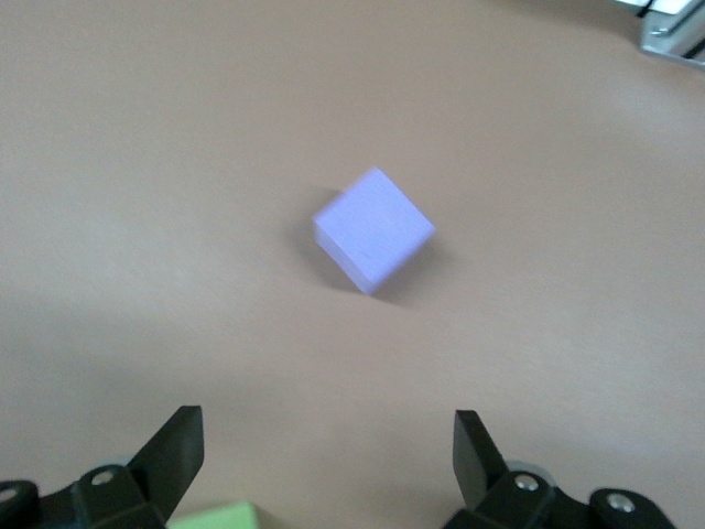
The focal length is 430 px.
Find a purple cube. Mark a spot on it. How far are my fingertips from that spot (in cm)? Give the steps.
Where the fingertips would meet: pixel (329, 430), depth ≈ 16.4 cm
Purple cube: pixel (370, 228), depth ≈ 29.5 cm
Forward = object depth - fingertip depth = 29.5 - 16.4 = 13.1 cm
Right of the fingertips ≈ 2.0 cm
Down from the fingertips ≈ -9.0 cm
Total distance = √(forward² + right² + down²) = √(13.1² + 2.0² + (-9.0)²) = 16.0 cm
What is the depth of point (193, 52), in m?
0.382
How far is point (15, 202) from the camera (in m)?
0.354
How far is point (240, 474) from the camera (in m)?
0.323
